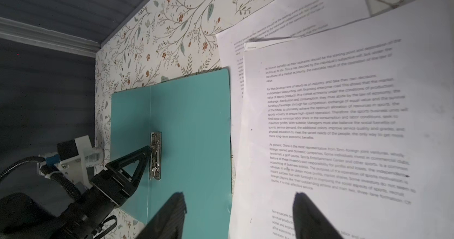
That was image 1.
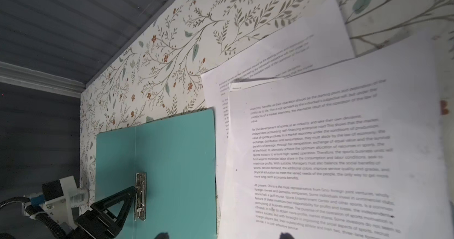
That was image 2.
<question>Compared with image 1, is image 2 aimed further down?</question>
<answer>no</answer>
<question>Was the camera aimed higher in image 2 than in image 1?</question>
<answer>yes</answer>
